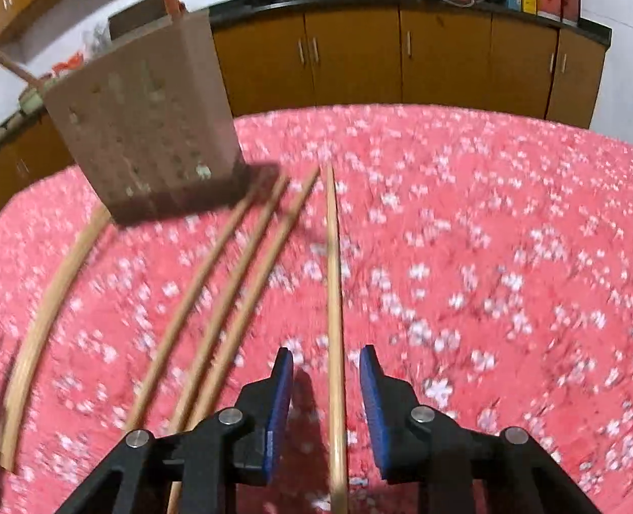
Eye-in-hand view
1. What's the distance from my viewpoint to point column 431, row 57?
105.9 centimeters
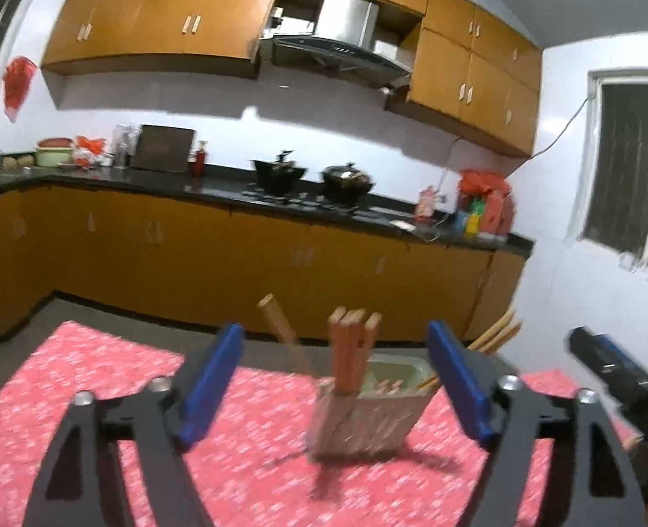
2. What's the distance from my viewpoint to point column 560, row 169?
147.0 centimeters
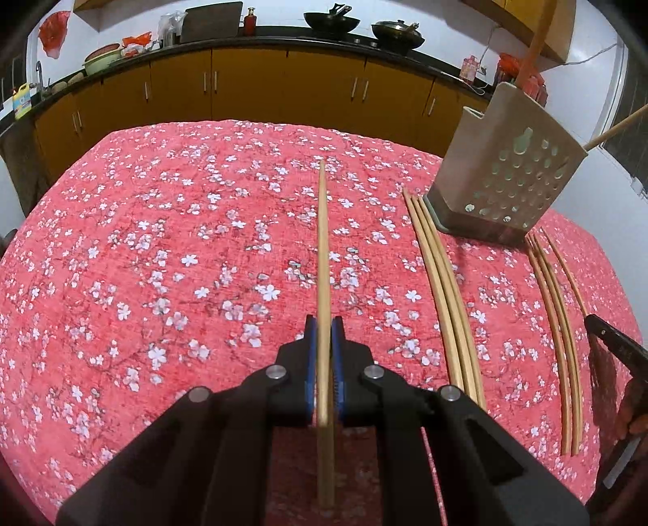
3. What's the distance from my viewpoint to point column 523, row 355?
13.3 centimeters
